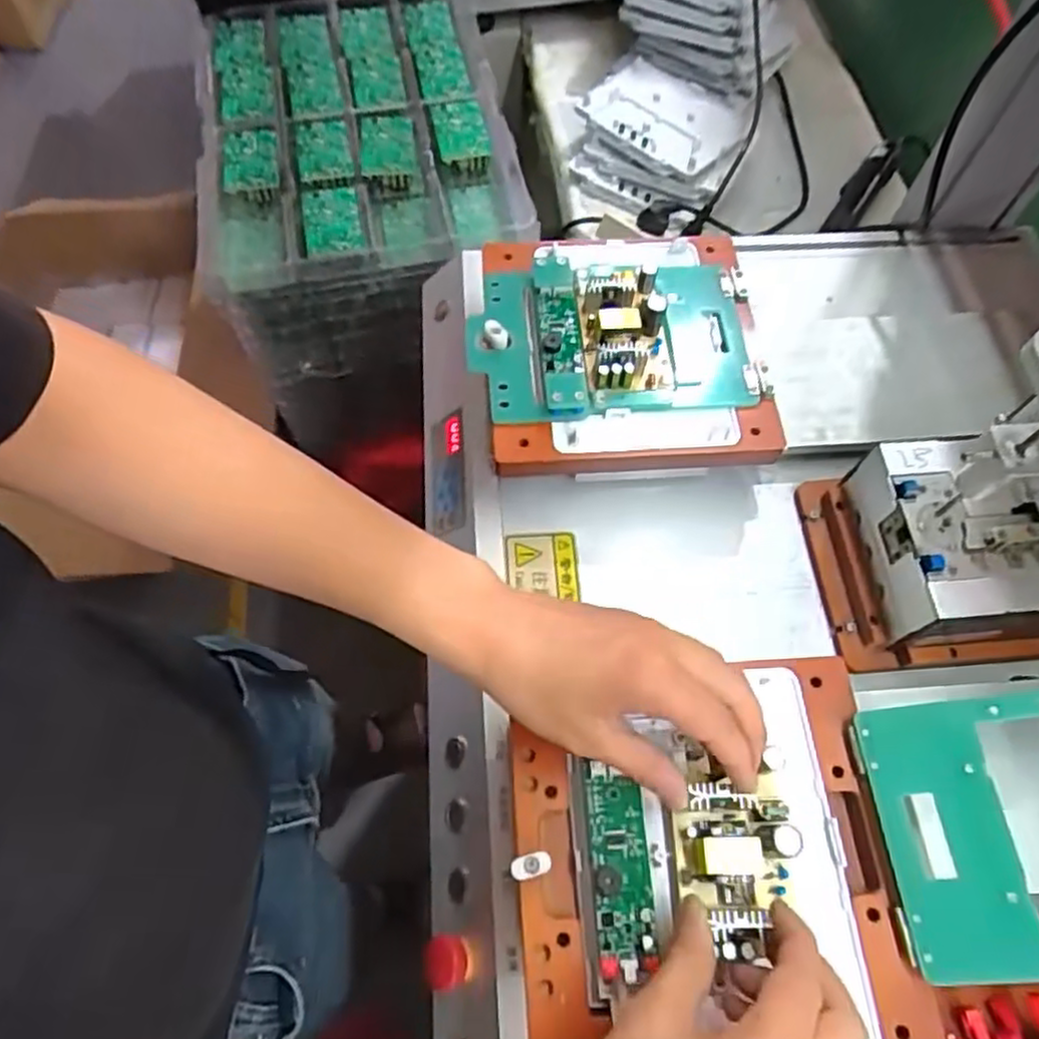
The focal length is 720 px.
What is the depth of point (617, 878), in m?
0.360
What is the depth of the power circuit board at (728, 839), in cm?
36.3
